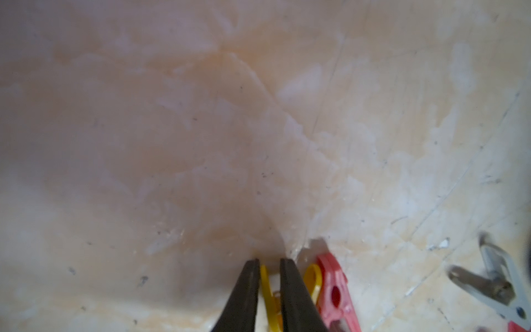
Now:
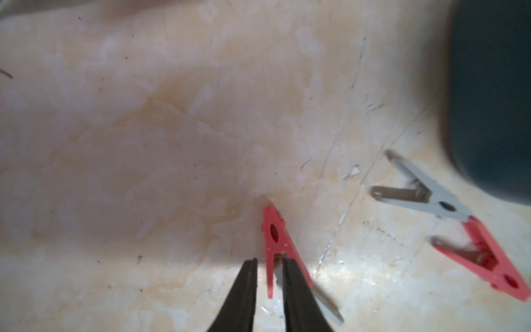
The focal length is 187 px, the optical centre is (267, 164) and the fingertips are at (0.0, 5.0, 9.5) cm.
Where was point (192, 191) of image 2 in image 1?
[248, 210]
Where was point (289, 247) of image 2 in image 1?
[350, 312]
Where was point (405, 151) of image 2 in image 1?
[497, 238]
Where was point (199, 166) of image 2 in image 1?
[269, 179]
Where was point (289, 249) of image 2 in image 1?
[349, 314]
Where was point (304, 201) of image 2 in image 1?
[381, 262]
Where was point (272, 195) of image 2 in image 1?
[348, 245]
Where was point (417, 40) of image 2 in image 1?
out of view
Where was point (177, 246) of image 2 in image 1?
[206, 275]
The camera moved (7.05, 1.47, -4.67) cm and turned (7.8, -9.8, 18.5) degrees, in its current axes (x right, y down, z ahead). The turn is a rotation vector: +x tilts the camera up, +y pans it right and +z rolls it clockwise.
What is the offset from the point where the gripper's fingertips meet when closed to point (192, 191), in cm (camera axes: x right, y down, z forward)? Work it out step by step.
Match in image 1: (248, 210)
Lens distortion: small
With the camera's turn undone = (248, 210) rotated by (-7.8, 9.8, -18.5) degrees = (300, 237)
Disparity in x = 300 − 192 = 108 px
Pixels from centre = 300 − 267 = 33 px
Depth = (focal length × move right − pixels from centre × move ahead) ÷ disparity = (187 × 7.05 − 33 × (-4.67)) ÷ 108 = (1318.35 − (-154.11)) ÷ 108 = 1472.46 ÷ 108 = 13.6 cm
Right of the camera = (x − centre x) × depth ÷ focal length = (192 − 267) × 13.6 ÷ 187 = -5.5 cm
Down from the camera = (y − centre y) × depth ÷ focal length = (191 − 164) × 13.6 ÷ 187 = 2.0 cm
Offset = (right, down, depth) − fingertips = (-5.5, 2.0, 13.6) − (0.0, 5.0, 9.5) = (-5.5, -3.0, 4.1) cm
Between the fingers? no
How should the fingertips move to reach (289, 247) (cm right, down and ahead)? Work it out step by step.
Match in image 1: (350, 312)
Lens distortion: small
With the camera's turn undone = (350, 312) rotated by (-7.8, 9.8, -18.5) degrees = (468, 332)
Disparity in x = 468 − 289 = 179 px
Pixels from centre = 468 − 267 = 201 px
Depth = (focal length × move right − pixels from centre × move ahead) ÷ disparity = (187 × 7.05 − 201 × (-4.67)) ÷ 179 = (1318.35 − (-938.67)) ÷ 179 = 2257.02 ÷ 179 = 12.6 cm
Right of the camera ≈ 1.5 cm
Down from the camera ≈ 5.3 cm
Offset = (right, down, depth) − fingertips = (1.5, 5.3, 12.6) − (0.0, 5.0, 9.5) = (1.5, 0.3, 3.1) cm
Between the fingers? no
